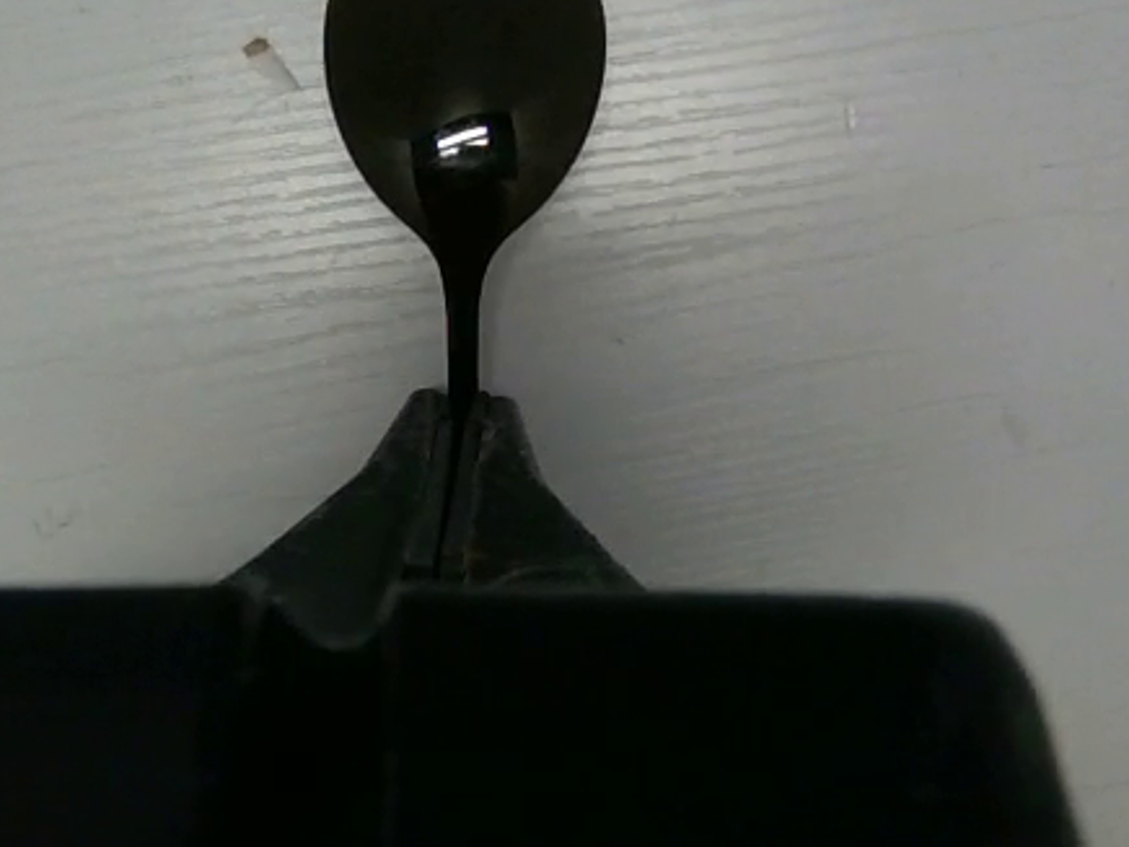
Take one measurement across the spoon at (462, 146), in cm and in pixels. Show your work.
Actual span ≈ 3.3 cm
Edges: (368, 183), (599, 93)
Span in pixels = √((599 − 368)² + (183 − 93)²) = 248 px
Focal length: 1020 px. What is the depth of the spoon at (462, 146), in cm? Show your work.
Depth = focal length × actual span / span in pixels = 1020 × 3.3 / 248 = 13.6 cm
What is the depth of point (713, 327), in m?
0.151
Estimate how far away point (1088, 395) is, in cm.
15.1
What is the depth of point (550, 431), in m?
0.151
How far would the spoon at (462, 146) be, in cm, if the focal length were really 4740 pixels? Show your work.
Depth = focal length × actual span / span in pixels = 4740 × 3.3 / 248 = 63.1 cm
